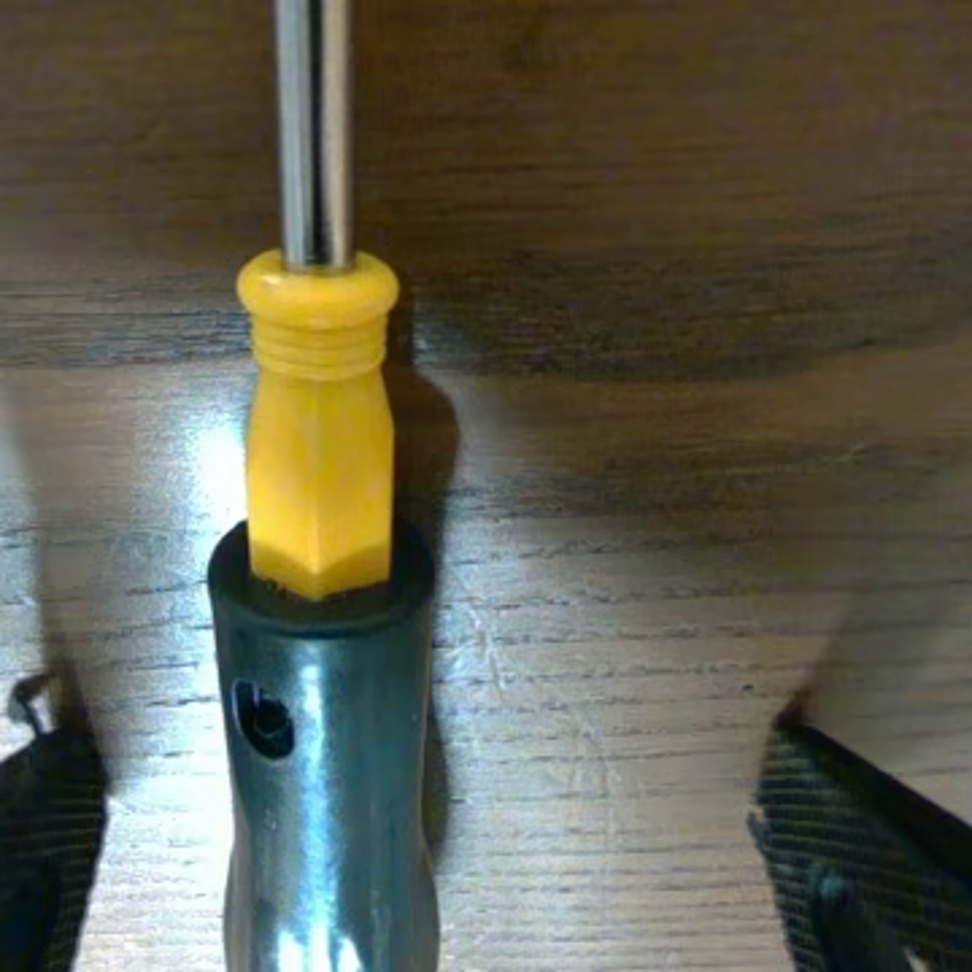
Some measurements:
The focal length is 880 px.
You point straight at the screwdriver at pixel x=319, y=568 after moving 0.7 centimetres to the left and 3.9 centimetres up.
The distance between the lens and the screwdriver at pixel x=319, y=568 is 6.4 centimetres.
